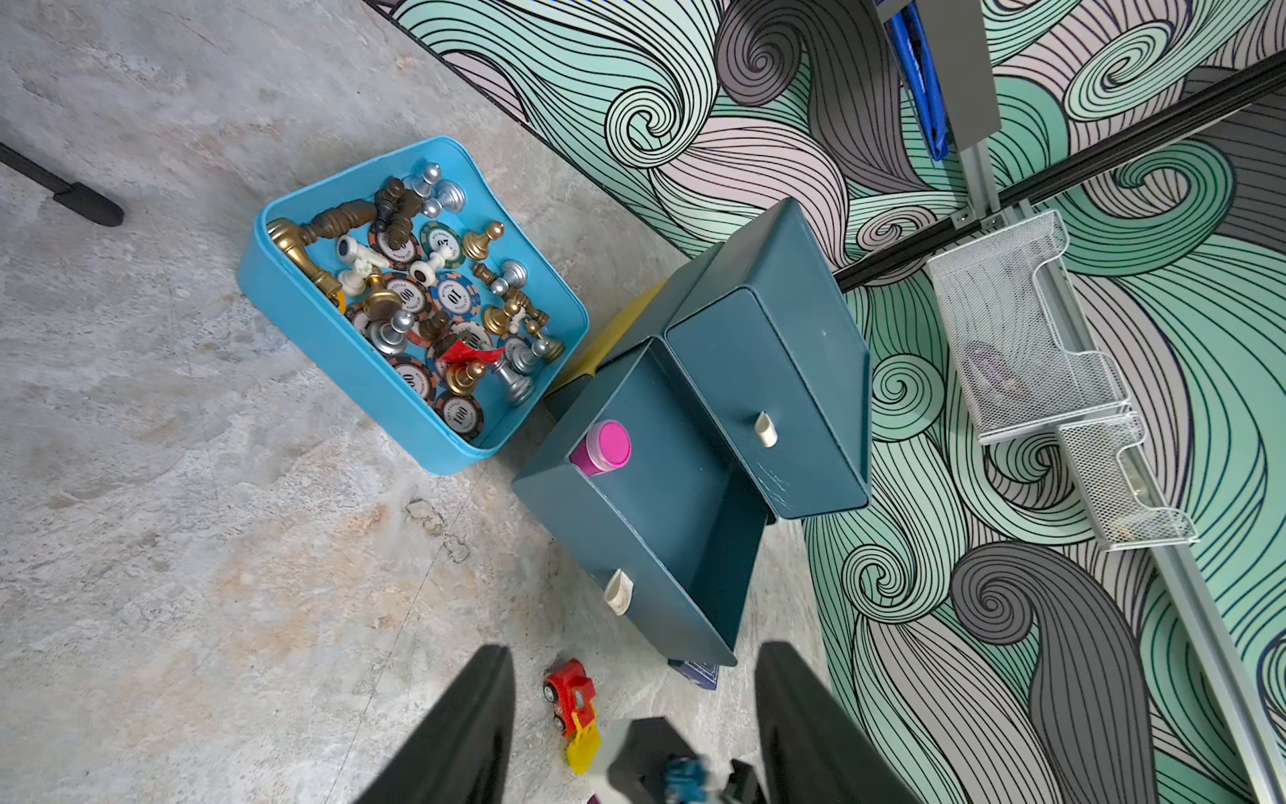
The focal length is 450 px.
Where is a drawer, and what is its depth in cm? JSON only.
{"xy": [730, 350], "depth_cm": 31.2}
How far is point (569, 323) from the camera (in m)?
0.432
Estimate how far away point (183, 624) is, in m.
0.222
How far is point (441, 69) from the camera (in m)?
0.453
